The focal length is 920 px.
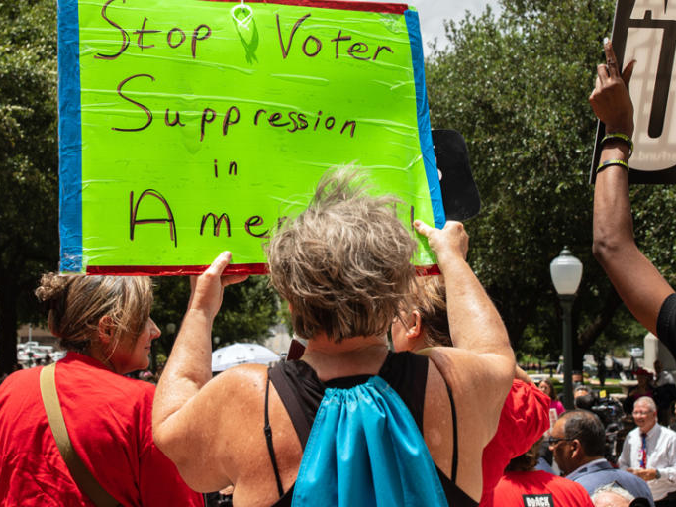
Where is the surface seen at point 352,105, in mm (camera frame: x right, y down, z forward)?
(45, -461, 2865)

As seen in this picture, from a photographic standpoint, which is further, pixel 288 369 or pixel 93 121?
pixel 93 121

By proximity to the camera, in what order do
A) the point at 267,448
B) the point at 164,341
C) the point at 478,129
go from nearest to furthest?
the point at 267,448, the point at 478,129, the point at 164,341

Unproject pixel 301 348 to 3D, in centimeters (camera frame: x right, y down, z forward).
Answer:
(-15, 39, 382)

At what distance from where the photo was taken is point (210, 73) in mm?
2727

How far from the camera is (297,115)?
2.80m

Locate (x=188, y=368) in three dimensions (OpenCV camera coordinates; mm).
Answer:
(-342, 264, 2087)

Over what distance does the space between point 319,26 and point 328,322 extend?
1.24 meters

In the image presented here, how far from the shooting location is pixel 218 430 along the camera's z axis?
1.93 meters

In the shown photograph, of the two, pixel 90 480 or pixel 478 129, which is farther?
pixel 478 129

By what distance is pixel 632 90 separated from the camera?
330cm

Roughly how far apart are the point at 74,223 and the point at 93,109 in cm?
34

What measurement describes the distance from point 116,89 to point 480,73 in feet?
62.0

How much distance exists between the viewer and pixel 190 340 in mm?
2141

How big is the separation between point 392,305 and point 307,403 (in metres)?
0.28

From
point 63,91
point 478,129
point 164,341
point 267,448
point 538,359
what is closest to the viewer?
point 267,448

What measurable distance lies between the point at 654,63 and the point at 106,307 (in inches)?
80.4

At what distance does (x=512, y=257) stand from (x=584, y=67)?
5.22 metres

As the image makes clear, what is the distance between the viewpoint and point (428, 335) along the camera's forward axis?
118 inches

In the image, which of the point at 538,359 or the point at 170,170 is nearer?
the point at 170,170

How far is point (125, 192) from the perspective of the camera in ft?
8.35

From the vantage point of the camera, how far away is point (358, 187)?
223 centimetres

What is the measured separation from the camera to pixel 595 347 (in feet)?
179
